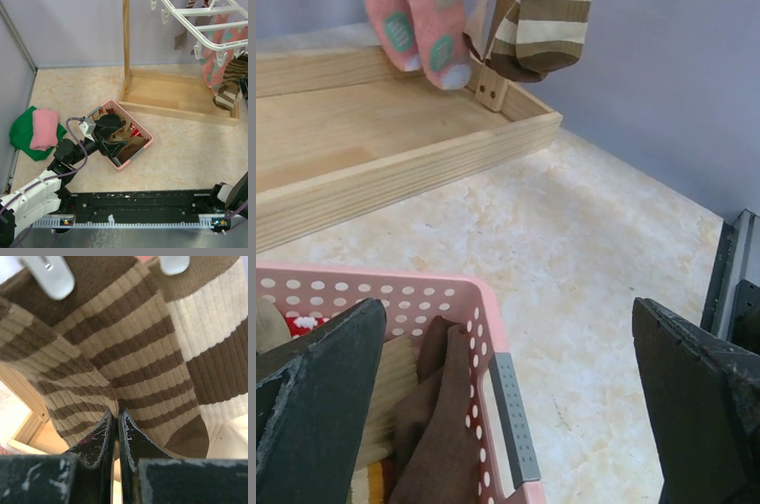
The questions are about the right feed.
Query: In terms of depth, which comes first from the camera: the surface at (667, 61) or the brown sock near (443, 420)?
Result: brown sock near (443, 420)
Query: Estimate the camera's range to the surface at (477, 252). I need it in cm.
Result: 47.4
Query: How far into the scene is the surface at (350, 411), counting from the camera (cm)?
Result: 11.6
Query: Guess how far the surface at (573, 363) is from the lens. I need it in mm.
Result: 412
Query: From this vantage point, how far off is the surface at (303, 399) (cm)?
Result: 9.1
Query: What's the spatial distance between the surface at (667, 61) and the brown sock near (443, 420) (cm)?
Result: 66.4
